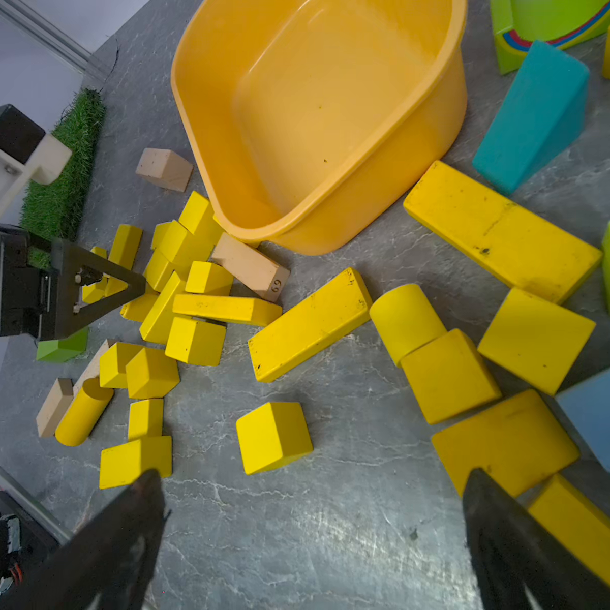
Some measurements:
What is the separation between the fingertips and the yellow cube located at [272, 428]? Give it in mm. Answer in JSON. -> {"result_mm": 102}
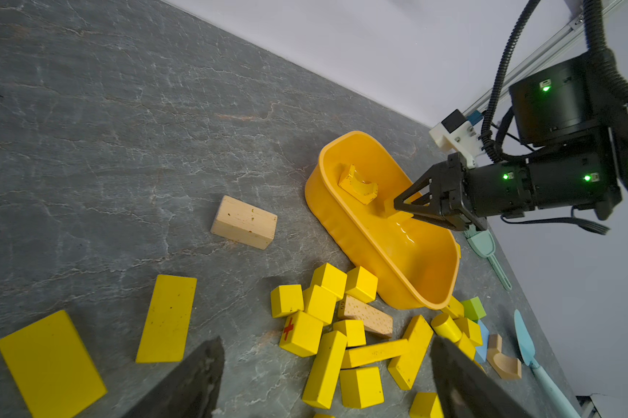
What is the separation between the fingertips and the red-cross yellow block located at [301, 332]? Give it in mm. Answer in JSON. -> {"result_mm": 147}
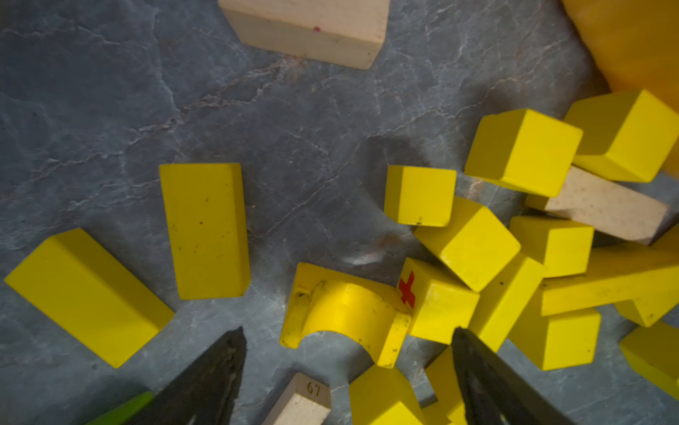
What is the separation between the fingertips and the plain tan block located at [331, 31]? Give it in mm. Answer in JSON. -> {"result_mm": 111}
